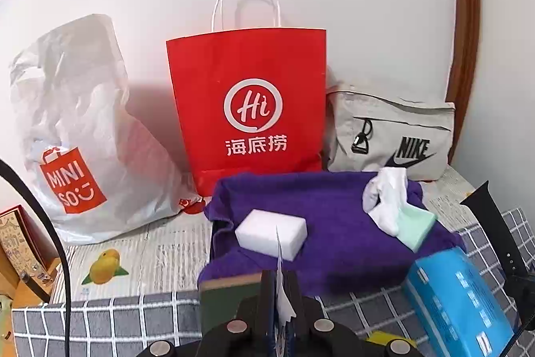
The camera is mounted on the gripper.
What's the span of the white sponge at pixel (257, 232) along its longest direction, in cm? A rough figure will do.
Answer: about 9 centimetres
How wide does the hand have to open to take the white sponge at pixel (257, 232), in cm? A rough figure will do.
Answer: about 6 centimetres
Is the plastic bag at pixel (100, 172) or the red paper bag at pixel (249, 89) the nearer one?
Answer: the plastic bag
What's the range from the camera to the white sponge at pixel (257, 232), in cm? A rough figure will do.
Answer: about 31 centimetres
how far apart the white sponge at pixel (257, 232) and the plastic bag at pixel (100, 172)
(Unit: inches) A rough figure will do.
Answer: about 9 inches
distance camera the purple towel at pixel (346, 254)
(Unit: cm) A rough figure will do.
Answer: about 32 centimetres
